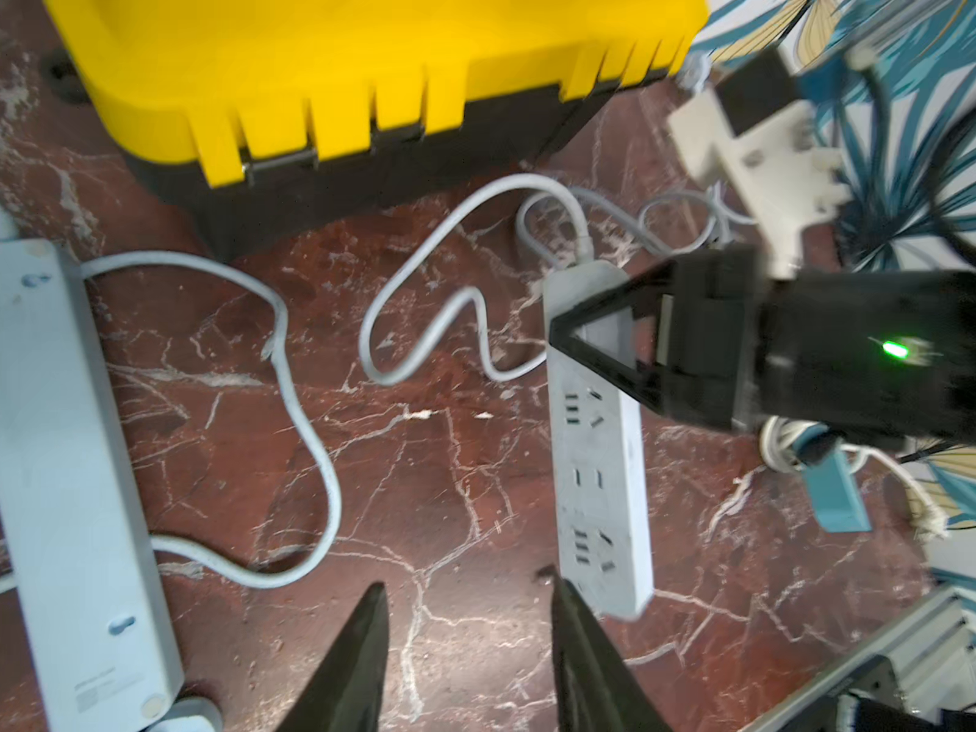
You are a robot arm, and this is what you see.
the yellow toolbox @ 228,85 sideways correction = 8.0 cm left.
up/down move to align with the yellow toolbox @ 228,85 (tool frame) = 10.4 cm up.
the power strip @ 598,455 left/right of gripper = Right.
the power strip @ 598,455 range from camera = 21.8 cm.
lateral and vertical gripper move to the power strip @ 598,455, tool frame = 6.9 cm right and 5.1 cm down.
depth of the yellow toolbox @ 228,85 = 13.6 cm.
